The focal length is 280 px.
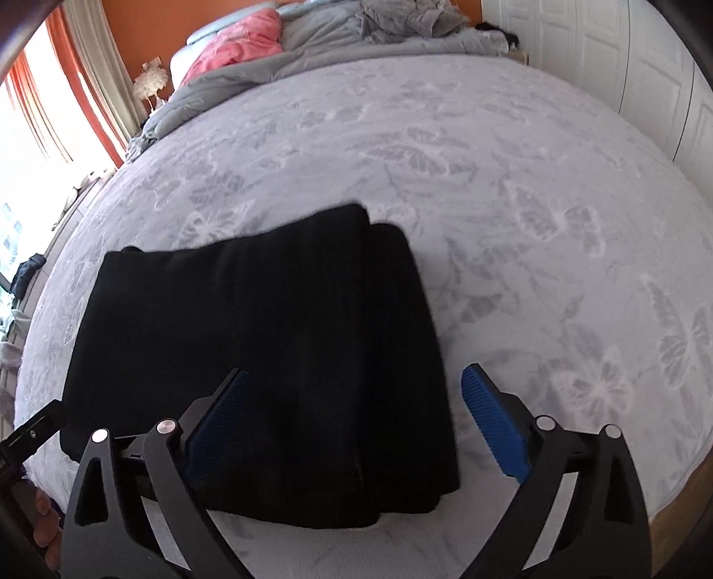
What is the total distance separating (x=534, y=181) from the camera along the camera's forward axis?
0.24 metres

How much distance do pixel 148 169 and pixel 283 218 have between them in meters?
0.59

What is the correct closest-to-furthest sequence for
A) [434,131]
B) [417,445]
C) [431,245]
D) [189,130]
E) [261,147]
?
[417,445], [431,245], [434,131], [261,147], [189,130]

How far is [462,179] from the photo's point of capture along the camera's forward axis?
0.821 ft

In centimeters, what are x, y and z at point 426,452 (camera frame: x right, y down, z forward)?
(3.2, 7.2, 10.5)

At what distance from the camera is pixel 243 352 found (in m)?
0.13

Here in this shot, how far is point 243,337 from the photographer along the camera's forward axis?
13.6 cm

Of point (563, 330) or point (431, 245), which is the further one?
point (431, 245)

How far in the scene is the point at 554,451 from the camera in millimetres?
49

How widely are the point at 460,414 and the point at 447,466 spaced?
0.04m

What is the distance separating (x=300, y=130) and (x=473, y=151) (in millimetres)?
274

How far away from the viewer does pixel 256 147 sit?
0.39m

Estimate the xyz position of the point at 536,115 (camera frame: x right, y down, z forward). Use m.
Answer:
(0.332, -0.320, 0.344)

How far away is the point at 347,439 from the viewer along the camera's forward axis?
103mm

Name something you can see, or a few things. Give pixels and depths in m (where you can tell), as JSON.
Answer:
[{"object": "black pants", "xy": [267, 338], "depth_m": 0.134}, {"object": "grey butterfly bedspread", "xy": [512, 200], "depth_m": 0.224}, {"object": "rumpled grey duvet", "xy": [356, 40]}, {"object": "window", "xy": [53, 111]}, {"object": "pink pillow", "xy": [240, 45]}]

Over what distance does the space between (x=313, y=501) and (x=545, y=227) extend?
26.3 cm

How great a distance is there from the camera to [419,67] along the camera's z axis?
23.95 inches

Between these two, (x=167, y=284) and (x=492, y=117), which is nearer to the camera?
(x=167, y=284)
